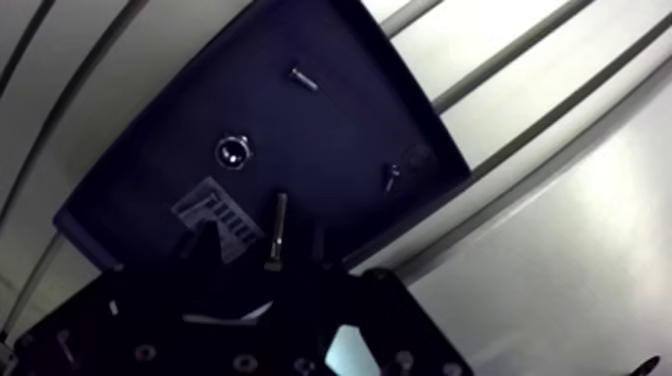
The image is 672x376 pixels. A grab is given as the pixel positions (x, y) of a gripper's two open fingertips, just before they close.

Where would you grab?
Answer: [[204, 126], [268, 166]]

